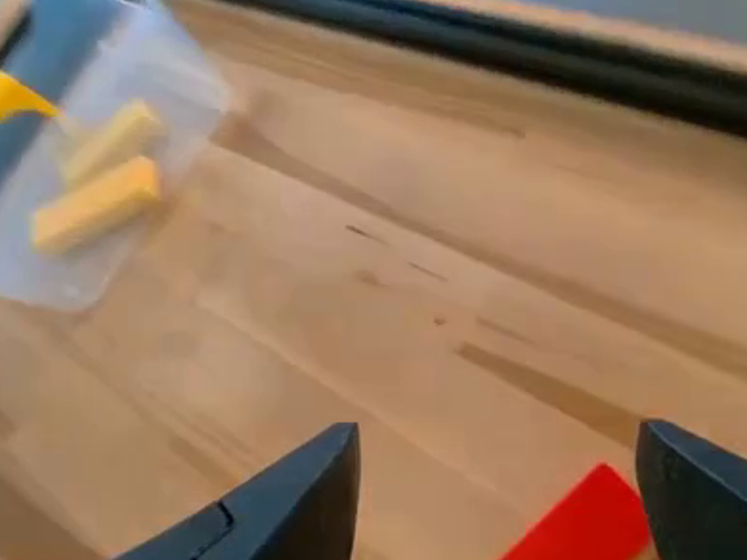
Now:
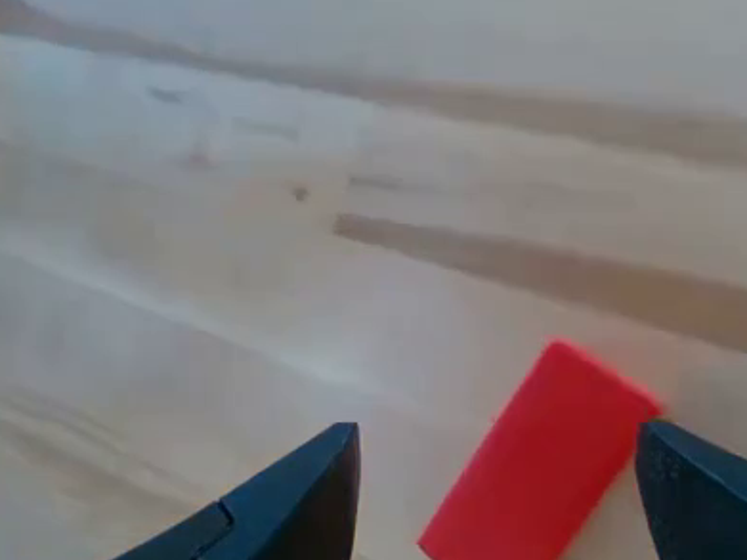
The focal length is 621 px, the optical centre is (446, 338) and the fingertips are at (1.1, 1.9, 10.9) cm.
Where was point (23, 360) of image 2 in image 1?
[196, 383]
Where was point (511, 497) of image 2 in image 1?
[556, 558]
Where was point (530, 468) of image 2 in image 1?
[572, 541]
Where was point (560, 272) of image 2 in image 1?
[612, 418]
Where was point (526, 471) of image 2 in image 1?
[569, 542]
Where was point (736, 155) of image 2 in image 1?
[743, 370]
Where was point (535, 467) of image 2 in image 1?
[576, 541]
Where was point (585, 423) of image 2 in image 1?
[615, 520]
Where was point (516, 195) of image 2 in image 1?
[592, 360]
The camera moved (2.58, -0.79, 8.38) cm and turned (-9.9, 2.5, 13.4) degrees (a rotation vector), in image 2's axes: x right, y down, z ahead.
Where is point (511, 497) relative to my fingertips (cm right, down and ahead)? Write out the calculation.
Match in image 1: (556, 558)
Lens distortion: small
Without the rotation = (556, 558) rotated by (9.9, -2.5, -13.4) degrees = (558, 416)
Disparity in y = 416 − 497 = -81 px
Pixels from centre = 416 − 338 = 78 px
Depth = (focal length × move down − pixels from centre × move ahead) / disparity = (621 × (-0.79) − 78 × 8.38) / (-81) = (-490.59 − 653.64) / (-81) = -1144.23 / (-81) = 14.1 cm
Right of the camera = (x − centre x) × depth / focal length = (511 − 446) × 14.1 / 621 = 1.5 cm
Down from the camera = (y − centre y) × depth / focal length = (497 − 338) × 14.1 / 621 = 3.6 cm
Offset = (right, down, depth) − fingertips = (1.5, 3.6, 14.1) − (1.1, 1.9, 10.9) = (0.4, 1.7, 3.2) cm
Would the fingertips close on that exact spot? no
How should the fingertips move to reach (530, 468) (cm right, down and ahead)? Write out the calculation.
Match in image 1: (572, 541)
Lens distortion: small
Without the rotation = (572, 541) rotated by (9.9, -2.5, -13.4) degrees = (570, 398)
Disparity in y = 398 − 468 = -70 px
Pixels from centre = 398 − 338 = 60 px
Depth = (focal length × move down − pixels from centre × move ahead) / disparity = (621 × (-0.79) − 60 × 8.38) / (-70) = (-490.59 − 502.8) / (-70) = -993.39 / (-70) = 14.2 cm
Right of the camera = (x − centre x) × depth / focal length = (530 − 446) × 14.2 / 621 = 1.9 cm
Down from the camera = (y − centre y) × depth / focal length = (468 − 338) × 14.2 / 621 = 3.0 cm
Offset = (right, down, depth) − fingertips = (1.9, 3.0, 14.2) − (1.1, 1.9, 10.9) = (0.8, 1.1, 3.3) cm
Would the fingertips close on that exact spot? no
